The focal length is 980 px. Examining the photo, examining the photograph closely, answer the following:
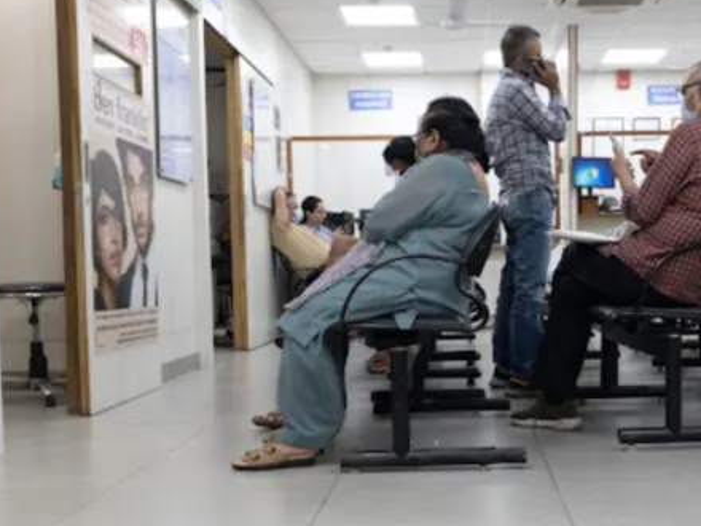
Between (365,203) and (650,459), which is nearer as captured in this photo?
(650,459)

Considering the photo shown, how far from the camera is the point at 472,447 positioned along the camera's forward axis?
2.92m

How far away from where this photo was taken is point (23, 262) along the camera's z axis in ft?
17.5

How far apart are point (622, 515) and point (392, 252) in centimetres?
112

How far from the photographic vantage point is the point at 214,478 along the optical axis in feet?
8.88

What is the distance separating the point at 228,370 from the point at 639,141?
6.50 m

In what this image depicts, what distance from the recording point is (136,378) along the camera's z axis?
4.62 metres

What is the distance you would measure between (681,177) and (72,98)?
2397 mm

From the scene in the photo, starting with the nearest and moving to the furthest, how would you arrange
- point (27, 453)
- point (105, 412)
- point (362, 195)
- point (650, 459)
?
point (650, 459)
point (27, 453)
point (105, 412)
point (362, 195)

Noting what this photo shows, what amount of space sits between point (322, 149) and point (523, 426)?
26.3ft

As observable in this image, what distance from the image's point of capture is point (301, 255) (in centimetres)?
775

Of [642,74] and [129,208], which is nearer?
[129,208]

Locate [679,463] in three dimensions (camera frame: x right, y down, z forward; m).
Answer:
(0.94, 0.57, 2.68)

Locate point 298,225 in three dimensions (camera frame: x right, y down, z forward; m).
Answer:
(-0.40, -0.30, 8.04)

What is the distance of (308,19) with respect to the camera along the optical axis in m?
9.42

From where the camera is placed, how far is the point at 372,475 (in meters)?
2.68

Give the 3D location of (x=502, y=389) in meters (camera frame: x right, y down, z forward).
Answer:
(0.69, 0.57, 4.34)

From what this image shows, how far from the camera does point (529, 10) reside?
29.6 ft

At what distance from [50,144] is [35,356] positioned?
1.17 m

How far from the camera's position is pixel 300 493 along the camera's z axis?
8.16ft

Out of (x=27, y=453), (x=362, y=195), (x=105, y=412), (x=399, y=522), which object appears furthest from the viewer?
(x=362, y=195)

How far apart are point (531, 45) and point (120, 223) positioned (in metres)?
1.97

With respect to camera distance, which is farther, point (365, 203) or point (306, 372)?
point (365, 203)
